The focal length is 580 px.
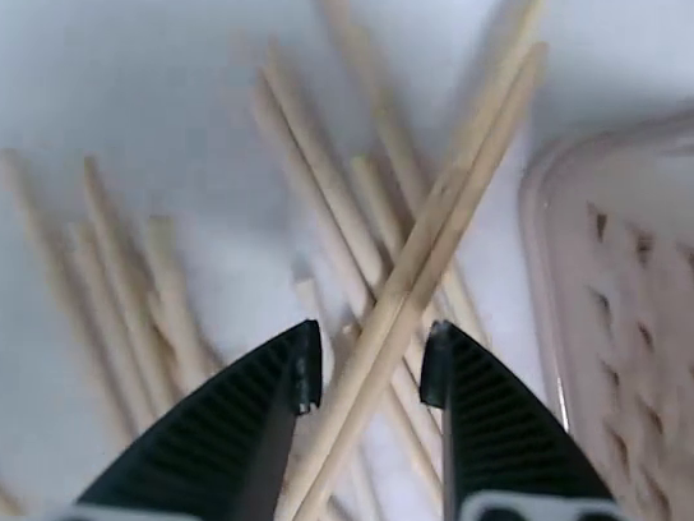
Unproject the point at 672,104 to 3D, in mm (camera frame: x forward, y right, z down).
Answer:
(141, 79, -38)

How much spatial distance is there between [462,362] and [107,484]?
0.07 metres

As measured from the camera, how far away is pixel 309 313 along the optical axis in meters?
0.15

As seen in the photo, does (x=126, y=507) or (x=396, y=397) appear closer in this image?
(x=126, y=507)

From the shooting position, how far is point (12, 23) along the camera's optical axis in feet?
0.43

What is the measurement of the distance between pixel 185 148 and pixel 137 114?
1.4 centimetres

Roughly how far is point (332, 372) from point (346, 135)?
6.2 centimetres

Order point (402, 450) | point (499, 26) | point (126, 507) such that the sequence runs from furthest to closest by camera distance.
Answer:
point (402, 450), point (499, 26), point (126, 507)

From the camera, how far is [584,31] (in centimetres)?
13.6

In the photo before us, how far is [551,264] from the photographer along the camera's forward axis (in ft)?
0.48

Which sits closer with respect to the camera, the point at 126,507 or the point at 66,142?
the point at 126,507

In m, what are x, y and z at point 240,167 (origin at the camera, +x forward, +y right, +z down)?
(0.142, -0.026, -0.023)

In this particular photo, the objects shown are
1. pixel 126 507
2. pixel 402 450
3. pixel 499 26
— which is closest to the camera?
pixel 126 507

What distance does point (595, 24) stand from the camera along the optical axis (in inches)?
5.36

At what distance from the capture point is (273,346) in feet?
0.41

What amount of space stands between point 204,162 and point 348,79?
40 millimetres

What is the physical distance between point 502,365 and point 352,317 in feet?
0.16

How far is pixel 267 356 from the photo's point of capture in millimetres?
121

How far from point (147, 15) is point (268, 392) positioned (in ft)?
0.29

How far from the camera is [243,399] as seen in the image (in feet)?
0.35

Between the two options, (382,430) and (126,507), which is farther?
(382,430)

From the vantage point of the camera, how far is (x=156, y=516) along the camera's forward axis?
78 millimetres

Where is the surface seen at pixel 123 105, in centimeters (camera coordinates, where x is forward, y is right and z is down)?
(13.8, -5.3, -3.7)
